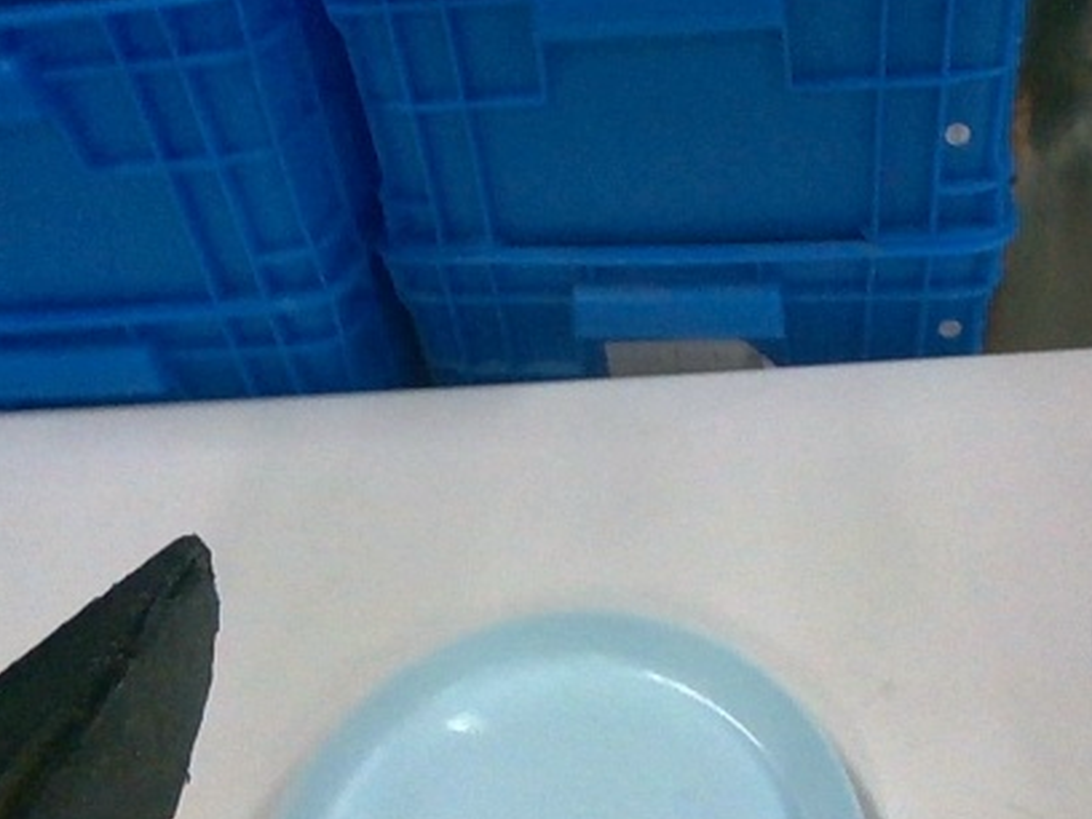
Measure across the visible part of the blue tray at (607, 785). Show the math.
Actual span ≈ 18.4 cm
Edge pixels: (290, 785), (855, 785)
Apparent span = 855 - 290 = 565 px
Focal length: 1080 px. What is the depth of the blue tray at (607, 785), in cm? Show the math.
Distance from the camera = focal length * actual span / apparent span = 1080 * 18.4 / 565 = 35.2 cm
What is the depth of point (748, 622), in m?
0.397
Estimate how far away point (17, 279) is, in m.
0.539
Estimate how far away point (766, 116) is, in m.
0.479
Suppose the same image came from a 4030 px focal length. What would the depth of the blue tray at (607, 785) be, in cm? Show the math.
Distance from the camera = focal length * actual span / apparent span = 4030 * 18.4 / 565 = 131.2 cm
